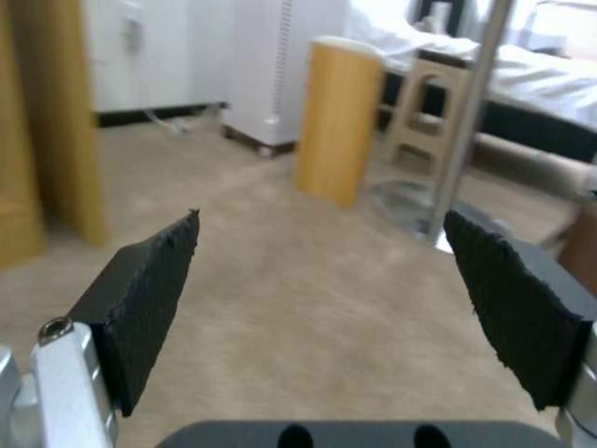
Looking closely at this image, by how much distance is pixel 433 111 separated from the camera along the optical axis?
213.2cm

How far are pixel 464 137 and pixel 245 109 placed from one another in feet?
3.189

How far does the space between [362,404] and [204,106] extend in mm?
1637

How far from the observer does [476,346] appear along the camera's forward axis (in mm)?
717

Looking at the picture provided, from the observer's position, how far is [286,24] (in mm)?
1325

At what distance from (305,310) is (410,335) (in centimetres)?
25.1

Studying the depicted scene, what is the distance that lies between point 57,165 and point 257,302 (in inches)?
20.39

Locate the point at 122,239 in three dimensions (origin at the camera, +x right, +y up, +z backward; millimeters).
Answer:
(-459, -31, -782)

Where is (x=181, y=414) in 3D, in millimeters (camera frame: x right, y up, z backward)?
(-191, -233, -492)

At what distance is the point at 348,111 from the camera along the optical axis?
1.076 metres

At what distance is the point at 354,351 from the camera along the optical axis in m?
0.647

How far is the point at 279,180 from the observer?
4.141 feet

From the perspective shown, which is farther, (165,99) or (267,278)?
(165,99)

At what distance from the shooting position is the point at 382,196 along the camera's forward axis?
51.45 inches

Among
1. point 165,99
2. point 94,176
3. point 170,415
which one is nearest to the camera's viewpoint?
point 170,415

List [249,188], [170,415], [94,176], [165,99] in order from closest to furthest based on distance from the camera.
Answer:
[170,415]
[94,176]
[249,188]
[165,99]

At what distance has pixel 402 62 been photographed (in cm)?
251.3

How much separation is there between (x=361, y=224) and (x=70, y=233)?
0.859 metres

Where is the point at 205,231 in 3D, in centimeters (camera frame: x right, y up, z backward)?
(-27.2, -1.7, -88.0)

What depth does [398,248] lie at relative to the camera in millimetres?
1008

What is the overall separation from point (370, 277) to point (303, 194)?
0.442 meters

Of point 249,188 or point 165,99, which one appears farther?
point 165,99

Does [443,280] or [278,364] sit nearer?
[278,364]
